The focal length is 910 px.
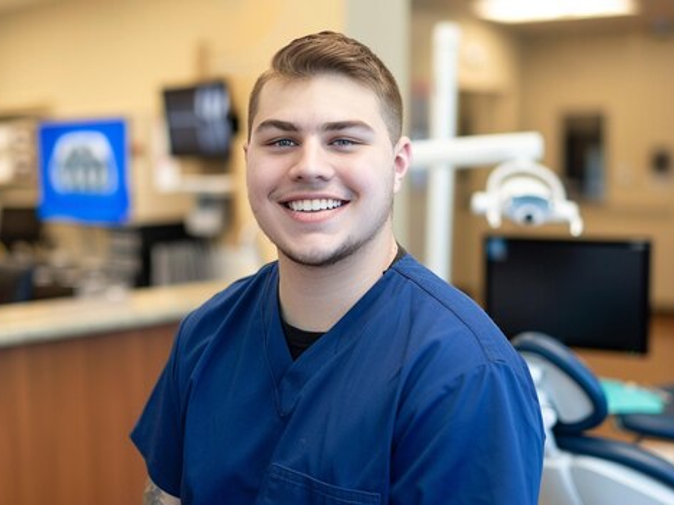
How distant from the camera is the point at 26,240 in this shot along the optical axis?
5499 millimetres

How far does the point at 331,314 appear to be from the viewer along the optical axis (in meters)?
1.20

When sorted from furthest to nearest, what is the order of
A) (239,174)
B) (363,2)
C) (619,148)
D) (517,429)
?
(619,148) → (239,174) → (363,2) → (517,429)

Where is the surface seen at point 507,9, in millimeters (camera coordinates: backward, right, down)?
(-6786, 1252, -1789)

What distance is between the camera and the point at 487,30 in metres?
7.41

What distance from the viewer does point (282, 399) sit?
3.88 ft

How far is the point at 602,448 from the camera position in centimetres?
163

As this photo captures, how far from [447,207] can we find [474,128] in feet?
19.3

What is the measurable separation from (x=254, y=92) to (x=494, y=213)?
2.62 feet

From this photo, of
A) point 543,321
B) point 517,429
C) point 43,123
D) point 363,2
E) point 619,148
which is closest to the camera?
point 517,429

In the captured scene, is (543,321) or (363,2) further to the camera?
(363,2)

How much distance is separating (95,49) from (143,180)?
1191 mm

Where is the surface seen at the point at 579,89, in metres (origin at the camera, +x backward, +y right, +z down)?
(-7.97, 2.08, -1.40)

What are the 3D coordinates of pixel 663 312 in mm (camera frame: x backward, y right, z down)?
(-7746, 2711, 504)

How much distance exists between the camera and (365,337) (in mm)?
1153

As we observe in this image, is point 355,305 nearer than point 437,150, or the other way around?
point 355,305

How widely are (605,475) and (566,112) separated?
681cm

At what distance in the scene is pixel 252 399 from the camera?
1209 mm

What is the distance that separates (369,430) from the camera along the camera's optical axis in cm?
109

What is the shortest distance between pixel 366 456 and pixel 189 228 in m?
3.41

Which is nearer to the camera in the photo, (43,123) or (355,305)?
(355,305)

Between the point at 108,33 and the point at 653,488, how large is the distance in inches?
171

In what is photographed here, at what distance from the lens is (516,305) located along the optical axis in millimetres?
2378
